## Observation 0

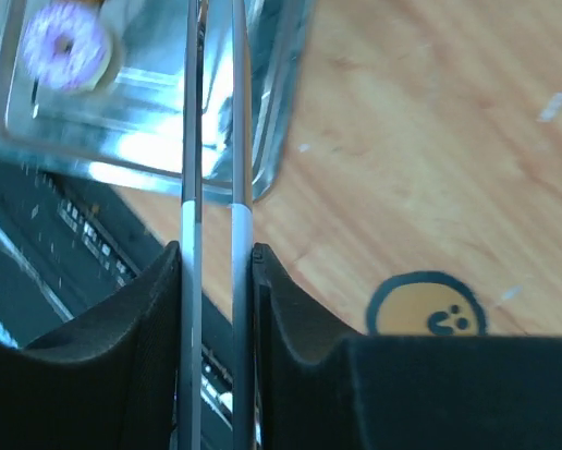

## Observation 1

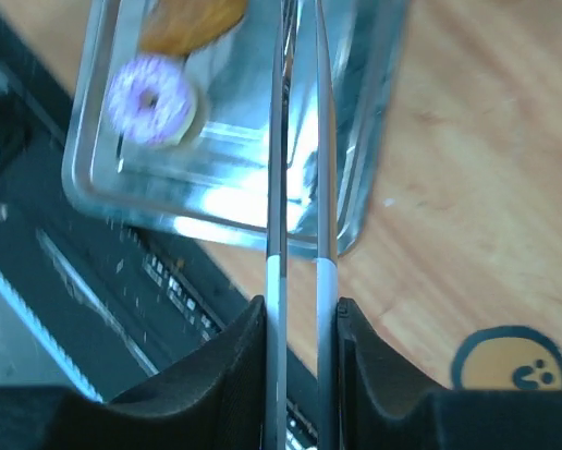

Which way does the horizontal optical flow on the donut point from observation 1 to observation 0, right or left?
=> left
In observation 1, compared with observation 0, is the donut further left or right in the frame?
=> right
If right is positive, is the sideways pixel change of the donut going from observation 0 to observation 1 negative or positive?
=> positive
